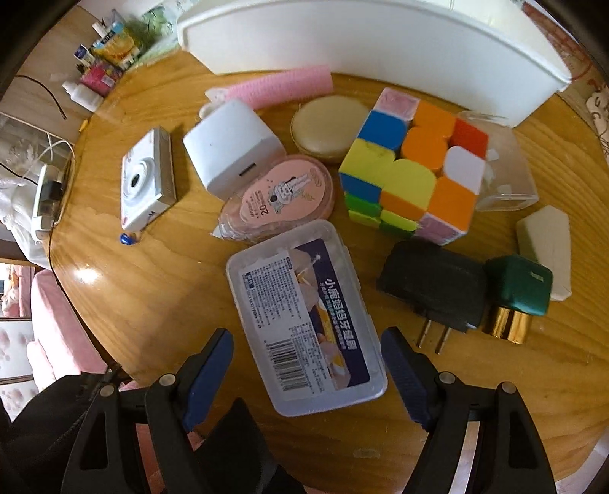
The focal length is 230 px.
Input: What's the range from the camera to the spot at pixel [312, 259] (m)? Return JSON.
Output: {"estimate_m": 0.101}
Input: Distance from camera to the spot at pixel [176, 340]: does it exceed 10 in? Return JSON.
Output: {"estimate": false}
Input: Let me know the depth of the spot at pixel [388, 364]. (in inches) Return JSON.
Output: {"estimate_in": 3.7}
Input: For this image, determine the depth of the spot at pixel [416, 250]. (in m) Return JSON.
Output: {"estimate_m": 0.104}
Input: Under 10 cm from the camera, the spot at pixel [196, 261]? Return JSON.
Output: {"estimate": false}
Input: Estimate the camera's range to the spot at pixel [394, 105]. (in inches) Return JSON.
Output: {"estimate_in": 3.1}
